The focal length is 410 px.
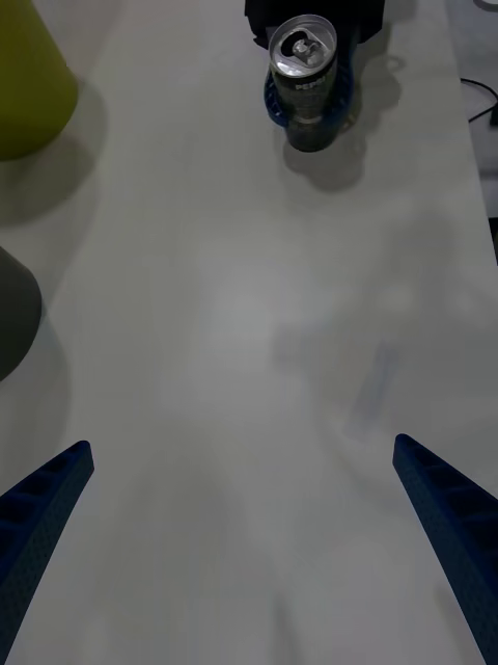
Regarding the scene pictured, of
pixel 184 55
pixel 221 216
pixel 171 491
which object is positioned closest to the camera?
pixel 171 491

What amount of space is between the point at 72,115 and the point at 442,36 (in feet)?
1.425

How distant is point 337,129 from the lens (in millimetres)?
394

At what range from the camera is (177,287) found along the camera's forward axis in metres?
0.401

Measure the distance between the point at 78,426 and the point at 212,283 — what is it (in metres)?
0.184

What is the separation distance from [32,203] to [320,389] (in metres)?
0.398

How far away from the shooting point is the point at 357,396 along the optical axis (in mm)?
333

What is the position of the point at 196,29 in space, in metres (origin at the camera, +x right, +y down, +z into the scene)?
(-0.063, -0.374, 0.496)

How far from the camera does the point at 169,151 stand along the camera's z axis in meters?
0.451

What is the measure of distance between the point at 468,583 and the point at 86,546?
0.330 meters

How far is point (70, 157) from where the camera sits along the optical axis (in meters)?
0.486

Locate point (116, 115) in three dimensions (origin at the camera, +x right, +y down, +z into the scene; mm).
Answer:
(-157, -263, 486)

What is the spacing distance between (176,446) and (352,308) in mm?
194

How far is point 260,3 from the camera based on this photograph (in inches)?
13.61

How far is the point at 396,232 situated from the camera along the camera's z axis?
1.207 feet

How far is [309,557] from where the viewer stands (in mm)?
302

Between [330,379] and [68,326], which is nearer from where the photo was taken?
[330,379]

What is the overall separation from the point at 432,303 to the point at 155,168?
321 mm

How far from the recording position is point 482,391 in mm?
316

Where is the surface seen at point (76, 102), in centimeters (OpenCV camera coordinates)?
(-21.6, -29.3, 51.0)

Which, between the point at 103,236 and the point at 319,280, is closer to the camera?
the point at 319,280

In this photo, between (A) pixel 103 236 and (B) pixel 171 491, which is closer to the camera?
(B) pixel 171 491

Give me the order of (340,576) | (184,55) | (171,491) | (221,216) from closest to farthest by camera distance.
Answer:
(340,576)
(171,491)
(221,216)
(184,55)
